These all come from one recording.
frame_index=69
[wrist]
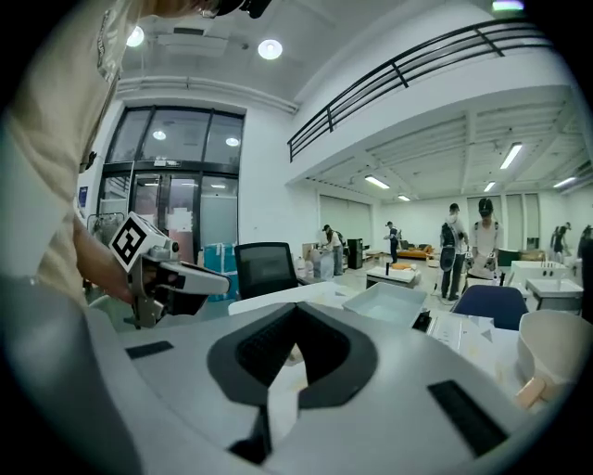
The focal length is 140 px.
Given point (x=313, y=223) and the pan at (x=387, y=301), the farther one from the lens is point (x=313, y=223).
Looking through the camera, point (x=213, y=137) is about 280 cm away.
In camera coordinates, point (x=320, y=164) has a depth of 252 cm.
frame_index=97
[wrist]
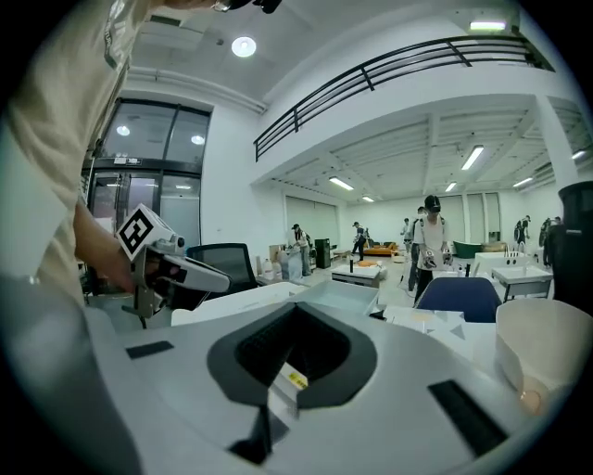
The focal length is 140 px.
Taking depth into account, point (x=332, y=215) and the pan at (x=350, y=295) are 583 cm apart.
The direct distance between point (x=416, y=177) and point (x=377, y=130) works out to 289 cm.
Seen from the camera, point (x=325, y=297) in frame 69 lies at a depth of 63 cm.
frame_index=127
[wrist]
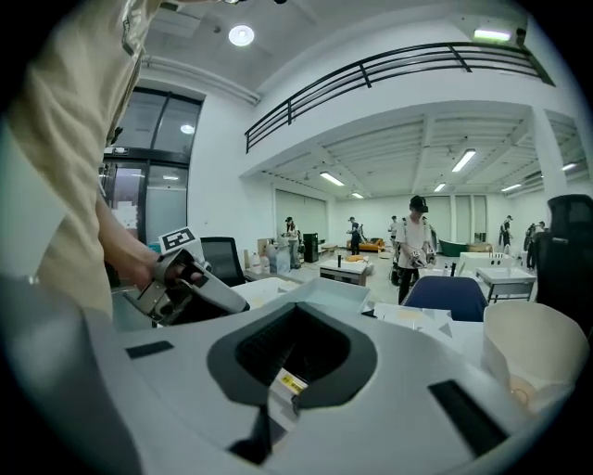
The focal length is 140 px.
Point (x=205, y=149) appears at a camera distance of 252 cm.
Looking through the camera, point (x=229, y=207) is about 307 cm away.
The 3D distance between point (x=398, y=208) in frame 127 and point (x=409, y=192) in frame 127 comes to 78 cm.
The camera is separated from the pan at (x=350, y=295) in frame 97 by 33 cm.
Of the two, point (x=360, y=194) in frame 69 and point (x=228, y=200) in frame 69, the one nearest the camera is point (x=228, y=200) in frame 69.
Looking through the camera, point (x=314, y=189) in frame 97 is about 479 cm away.
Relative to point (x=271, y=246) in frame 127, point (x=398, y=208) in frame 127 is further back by 106 cm.
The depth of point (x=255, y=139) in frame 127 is 297 cm.
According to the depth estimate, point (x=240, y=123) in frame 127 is 303 cm from the camera.
